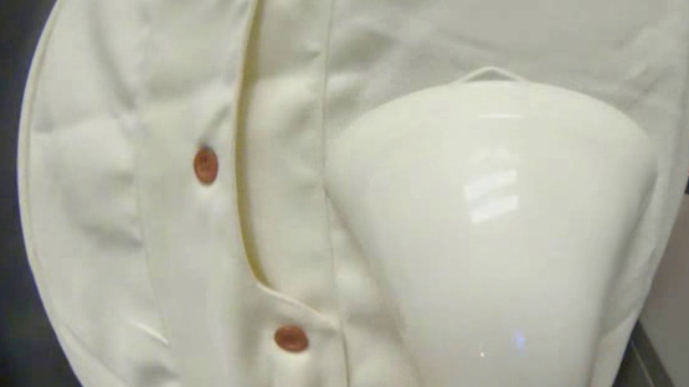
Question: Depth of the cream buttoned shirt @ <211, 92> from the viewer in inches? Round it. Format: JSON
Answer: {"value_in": 6}

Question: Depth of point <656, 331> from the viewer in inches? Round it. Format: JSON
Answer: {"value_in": 5}

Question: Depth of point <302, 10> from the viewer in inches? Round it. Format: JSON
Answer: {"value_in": 5}

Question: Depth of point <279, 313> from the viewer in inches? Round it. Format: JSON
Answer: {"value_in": 6}

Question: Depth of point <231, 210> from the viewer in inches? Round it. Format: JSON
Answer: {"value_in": 6}

